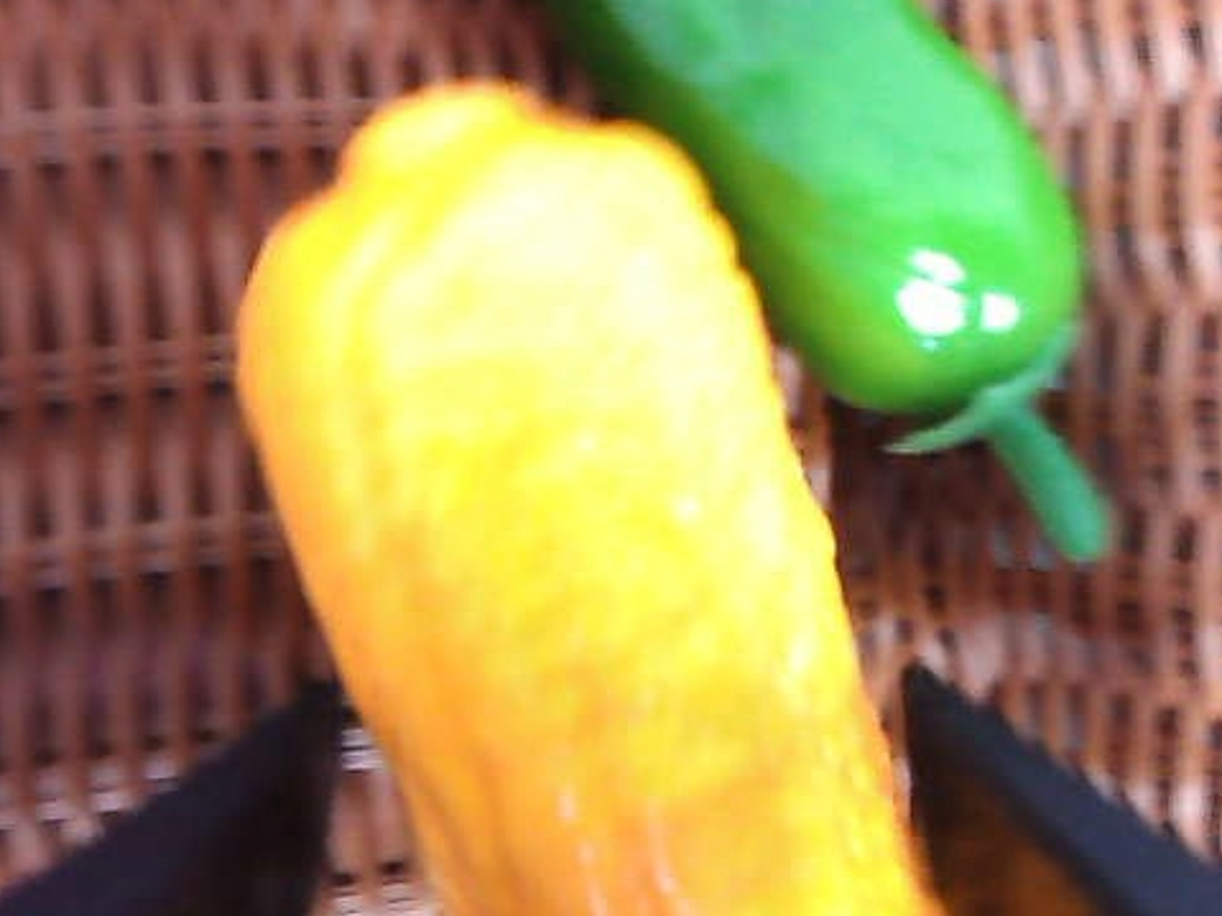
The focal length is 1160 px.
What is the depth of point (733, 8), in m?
0.111
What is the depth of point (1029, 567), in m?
0.140
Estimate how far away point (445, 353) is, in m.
0.089
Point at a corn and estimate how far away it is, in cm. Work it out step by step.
Pixel: (585, 580)
Endpoints: (342, 676), (826, 522)
Size in pixels = sqrt((826 - 342)^2 + (676 - 522)^2) = 508 px
Physical size ≈ 4.3 cm
Depth = focal length * physical size / size in pixels = 1160 * 4.3 / 508 = 9.8 cm
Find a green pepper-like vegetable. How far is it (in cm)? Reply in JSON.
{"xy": [799, 108], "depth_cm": 10.9}
